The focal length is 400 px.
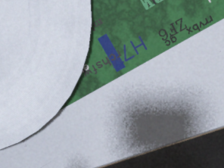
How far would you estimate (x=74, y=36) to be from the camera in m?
0.299

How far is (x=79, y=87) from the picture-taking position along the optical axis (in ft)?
1.056

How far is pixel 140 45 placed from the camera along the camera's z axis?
0.312 metres

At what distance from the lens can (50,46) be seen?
30.4 centimetres

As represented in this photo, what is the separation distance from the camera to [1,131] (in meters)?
0.319

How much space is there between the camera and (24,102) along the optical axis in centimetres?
31.5
